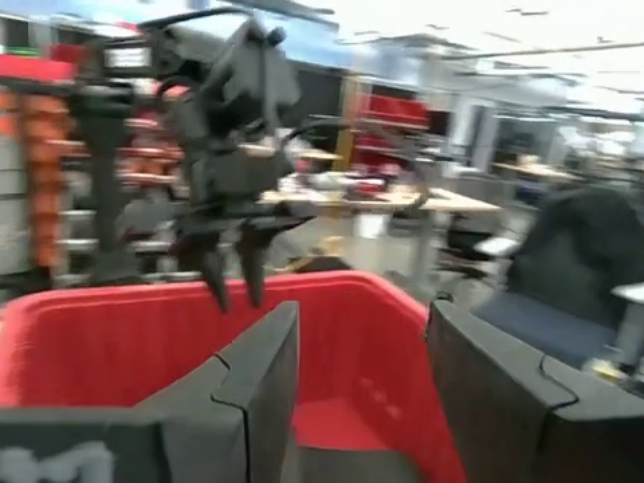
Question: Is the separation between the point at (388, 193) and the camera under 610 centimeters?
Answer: yes

